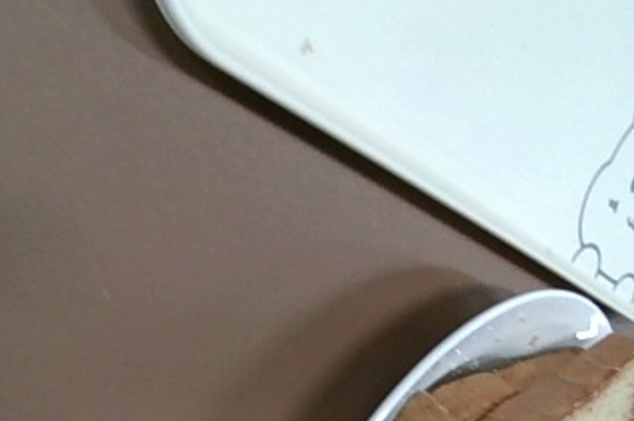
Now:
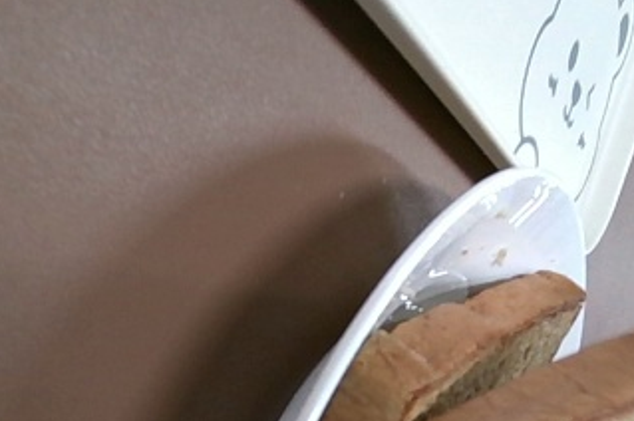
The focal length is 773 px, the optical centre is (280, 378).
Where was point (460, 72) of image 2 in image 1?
[519, 213]
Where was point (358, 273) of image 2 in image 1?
[434, 343]
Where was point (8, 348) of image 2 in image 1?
[225, 385]
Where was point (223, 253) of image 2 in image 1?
[340, 336]
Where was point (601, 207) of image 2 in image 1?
out of view
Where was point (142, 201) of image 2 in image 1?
[296, 313]
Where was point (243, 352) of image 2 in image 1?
[349, 391]
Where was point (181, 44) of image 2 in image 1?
[324, 234]
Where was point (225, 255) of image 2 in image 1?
[342, 337]
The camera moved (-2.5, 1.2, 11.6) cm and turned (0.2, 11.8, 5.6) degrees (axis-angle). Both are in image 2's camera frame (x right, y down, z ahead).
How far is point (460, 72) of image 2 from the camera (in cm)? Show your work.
In image 1: (519, 213)
Lens distortion: small
Without the rotation = (519, 213) rotated by (-0.2, -11.8, -5.6) degrees = (337, 208)
Disparity in y = 208 - 72 = 136 px
Pixels from centre = 208 - 378 = -170 px
Depth = (focal length * move down - pixels from centre * move ahead) / disparity = (773 * 1.2 - (-170) * 11.6) / 136 = (927.6 - (-1972)) / 136 = 2899.6 / 136 = 21.3 cm
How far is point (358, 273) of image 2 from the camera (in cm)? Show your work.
In image 1: (434, 343)
Lens distortion: small
Without the rotation = (434, 343) rotated by (-0.2, -11.8, -5.6) degrees = (269, 339)
Disparity in x = 269 - 358 = -89 px
Pixels from centre = 269 - 280 = -11 px
Depth = (focal length * move right - pixels from centre * move ahead) / disparity = (773 * (-2.5) - (-11) * 11.6) / (-89) = (-1932.5 - (-127.6)) / (-89) = -1804.9 / (-89) = 20.3 cm
